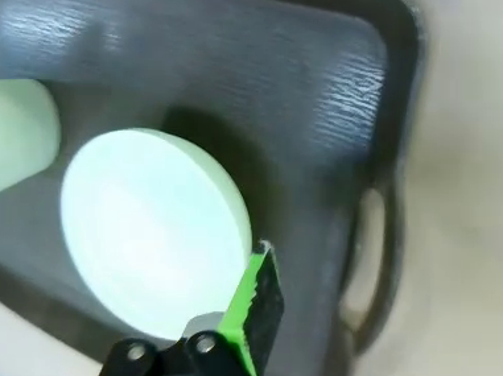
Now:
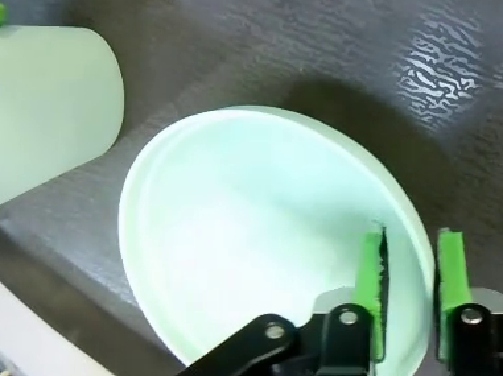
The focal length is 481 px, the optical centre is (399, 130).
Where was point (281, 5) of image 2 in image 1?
[150, 64]
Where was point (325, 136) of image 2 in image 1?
[162, 142]
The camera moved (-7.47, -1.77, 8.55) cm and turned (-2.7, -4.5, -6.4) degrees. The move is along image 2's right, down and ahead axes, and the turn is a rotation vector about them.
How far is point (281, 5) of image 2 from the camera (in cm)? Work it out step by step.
Match in image 1: (150, 64)
Lens distortion: too large to triangulate
Depth ≈ 17.8 cm
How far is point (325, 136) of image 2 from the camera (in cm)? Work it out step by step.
Match in image 1: (162, 142)
Lens distortion: too large to triangulate
Depth ≈ 13.4 cm
